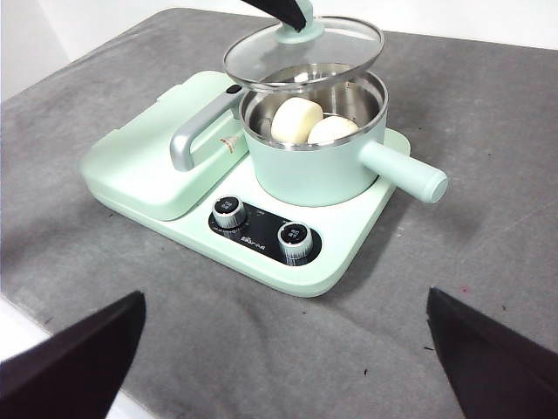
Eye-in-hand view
Q: What's the as-the-crow-flies distance from the mint-green cooking appliance at x=234, y=205 to pixel x=161, y=295?
A. 13.3 centimeters B. 28.0 centimeters
A: A
Q: Tell me: the mint-green cooking appliance at x=234, y=205 or pixel x=38, y=17, which is nearer the camera?
A. pixel x=38, y=17 B. the mint-green cooking appliance at x=234, y=205
A: B
Q: Could you work out the distance between pixel x=17, y=233 and pixel x=462, y=368?
A. 29.0 centimeters B. 60.3 centimeters C. 125.3 centimeters
A: B
Q: Checking: how far is pixel x=462, y=368 from my camera right now?
A. 19.2 centimeters B. 10.2 centimeters
A: B
